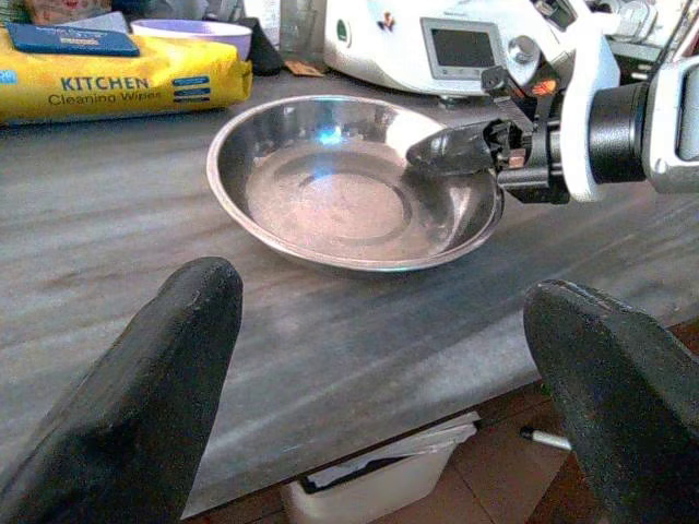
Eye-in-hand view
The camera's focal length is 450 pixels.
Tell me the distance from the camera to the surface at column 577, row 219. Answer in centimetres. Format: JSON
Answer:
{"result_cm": 32.4}
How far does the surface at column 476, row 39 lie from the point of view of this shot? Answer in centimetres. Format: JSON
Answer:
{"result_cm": 56.7}
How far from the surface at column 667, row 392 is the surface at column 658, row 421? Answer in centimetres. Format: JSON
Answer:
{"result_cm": 0.4}
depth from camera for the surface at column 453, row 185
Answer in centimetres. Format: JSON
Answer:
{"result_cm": 29.1}
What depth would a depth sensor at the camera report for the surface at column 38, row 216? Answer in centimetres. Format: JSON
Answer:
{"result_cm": 25.2}
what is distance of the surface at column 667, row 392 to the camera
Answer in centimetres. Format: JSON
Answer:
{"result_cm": 6.2}
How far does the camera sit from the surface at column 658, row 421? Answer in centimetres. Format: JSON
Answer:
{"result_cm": 6.2}
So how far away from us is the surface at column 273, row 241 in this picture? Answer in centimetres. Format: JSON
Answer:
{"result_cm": 20.3}
